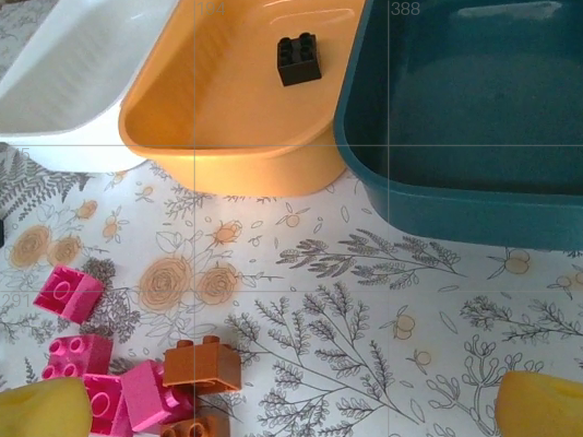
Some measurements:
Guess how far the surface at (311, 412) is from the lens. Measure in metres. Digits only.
0.218
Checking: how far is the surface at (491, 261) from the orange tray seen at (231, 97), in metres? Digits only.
0.242
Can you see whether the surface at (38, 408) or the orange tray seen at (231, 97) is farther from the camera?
orange tray seen at (231, 97)
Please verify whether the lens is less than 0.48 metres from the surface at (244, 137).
Yes
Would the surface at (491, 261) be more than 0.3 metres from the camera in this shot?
No
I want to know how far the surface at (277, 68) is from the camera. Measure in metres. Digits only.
0.339
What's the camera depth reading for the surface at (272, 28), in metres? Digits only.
0.399
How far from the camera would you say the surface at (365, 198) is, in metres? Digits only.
0.277
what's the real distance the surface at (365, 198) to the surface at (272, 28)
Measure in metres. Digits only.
0.213
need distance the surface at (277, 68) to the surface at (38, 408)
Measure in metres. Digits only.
0.307
